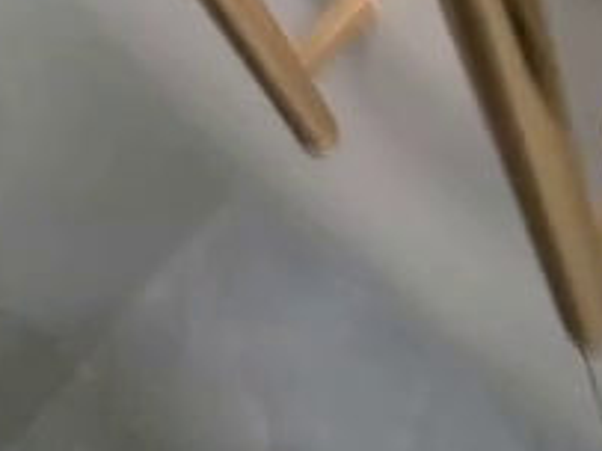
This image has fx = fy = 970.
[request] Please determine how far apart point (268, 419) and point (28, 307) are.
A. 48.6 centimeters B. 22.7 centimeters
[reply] B.
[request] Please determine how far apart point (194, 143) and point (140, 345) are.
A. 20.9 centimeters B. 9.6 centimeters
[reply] A.
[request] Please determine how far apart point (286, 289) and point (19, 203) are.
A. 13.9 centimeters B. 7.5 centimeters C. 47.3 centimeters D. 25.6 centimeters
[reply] D.
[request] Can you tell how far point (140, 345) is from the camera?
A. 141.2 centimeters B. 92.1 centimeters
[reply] B.
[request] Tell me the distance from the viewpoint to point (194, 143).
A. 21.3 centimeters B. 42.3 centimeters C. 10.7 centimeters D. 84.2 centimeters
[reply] D.
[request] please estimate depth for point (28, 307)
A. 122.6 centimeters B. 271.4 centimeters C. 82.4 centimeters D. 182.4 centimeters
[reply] C.
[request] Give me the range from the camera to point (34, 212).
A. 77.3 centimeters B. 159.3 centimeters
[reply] A.
